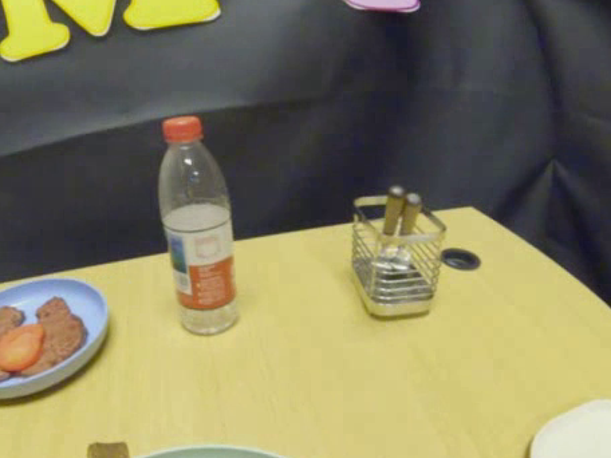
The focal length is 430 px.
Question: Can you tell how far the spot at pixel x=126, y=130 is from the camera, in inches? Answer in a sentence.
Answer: The spot at pixel x=126, y=130 sits 25.1in from the camera.

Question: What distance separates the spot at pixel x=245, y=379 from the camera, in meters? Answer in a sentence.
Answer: The estimated depth of the spot at pixel x=245, y=379 from the camera is 0.360m.

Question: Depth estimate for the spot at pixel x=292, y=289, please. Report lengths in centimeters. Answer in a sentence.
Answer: From where the picture was taken, the spot at pixel x=292, y=289 is about 50.6cm away.

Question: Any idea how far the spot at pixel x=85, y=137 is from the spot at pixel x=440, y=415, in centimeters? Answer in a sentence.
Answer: The 3D distance between the spot at pixel x=85, y=137 and the spot at pixel x=440, y=415 comes to 64.7cm.

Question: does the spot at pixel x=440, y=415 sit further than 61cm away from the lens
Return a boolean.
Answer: False

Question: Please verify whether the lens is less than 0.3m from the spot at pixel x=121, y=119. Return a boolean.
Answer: False

